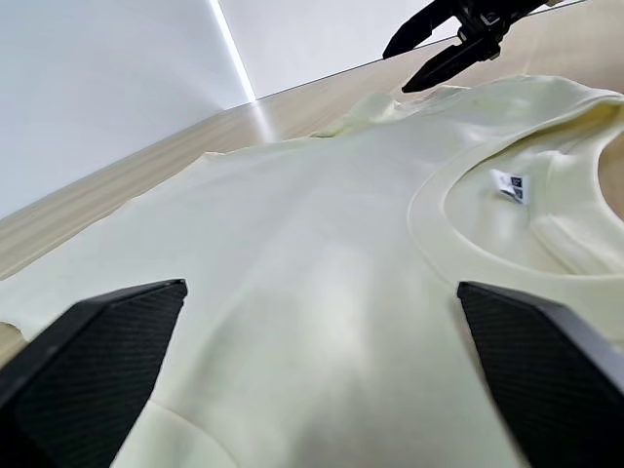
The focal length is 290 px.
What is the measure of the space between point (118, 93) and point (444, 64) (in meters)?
0.653

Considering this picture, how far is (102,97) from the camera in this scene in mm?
603

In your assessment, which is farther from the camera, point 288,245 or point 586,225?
point 288,245

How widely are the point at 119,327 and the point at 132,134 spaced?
74.5 centimetres

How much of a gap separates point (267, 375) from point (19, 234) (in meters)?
0.519

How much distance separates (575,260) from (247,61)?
0.971 meters

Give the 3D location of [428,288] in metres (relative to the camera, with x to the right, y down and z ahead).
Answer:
(0.045, 0.015, 0.119)

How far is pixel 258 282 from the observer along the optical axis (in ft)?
0.497

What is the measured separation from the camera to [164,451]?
0.106 m

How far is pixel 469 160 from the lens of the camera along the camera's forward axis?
0.182 metres

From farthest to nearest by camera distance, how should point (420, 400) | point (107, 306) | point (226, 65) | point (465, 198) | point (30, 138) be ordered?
point (226, 65), point (30, 138), point (465, 198), point (420, 400), point (107, 306)

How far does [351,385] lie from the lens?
99mm

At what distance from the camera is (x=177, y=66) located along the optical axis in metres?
0.723

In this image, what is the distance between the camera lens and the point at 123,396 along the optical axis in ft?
0.226

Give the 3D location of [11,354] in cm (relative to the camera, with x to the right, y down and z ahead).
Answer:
(-20.3, 6.8, 19.3)

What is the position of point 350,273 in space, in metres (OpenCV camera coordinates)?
(0.016, 0.010, 0.139)

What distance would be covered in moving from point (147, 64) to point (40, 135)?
27.7 cm

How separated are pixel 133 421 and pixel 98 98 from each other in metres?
0.746

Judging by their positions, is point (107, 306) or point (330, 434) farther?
point (330, 434)

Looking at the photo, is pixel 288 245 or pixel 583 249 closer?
pixel 583 249

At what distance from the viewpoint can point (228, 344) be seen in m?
0.126

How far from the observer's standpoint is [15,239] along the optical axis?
408 millimetres

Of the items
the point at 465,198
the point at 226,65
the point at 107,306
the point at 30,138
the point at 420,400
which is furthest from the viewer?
the point at 226,65
